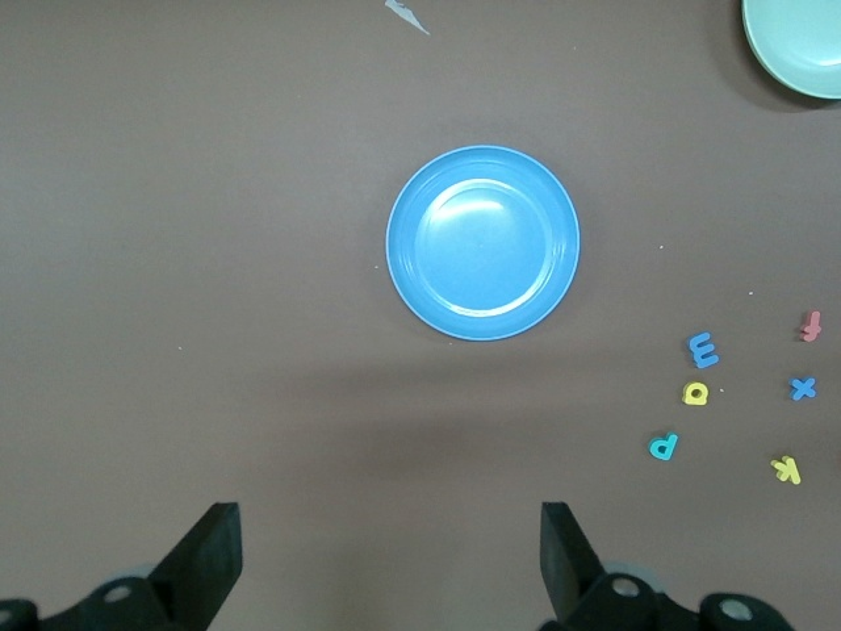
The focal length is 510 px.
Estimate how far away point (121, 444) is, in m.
0.59
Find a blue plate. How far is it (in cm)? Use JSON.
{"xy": [482, 237], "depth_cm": 53.6}
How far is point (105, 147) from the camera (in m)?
0.54
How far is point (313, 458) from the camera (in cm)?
58.3
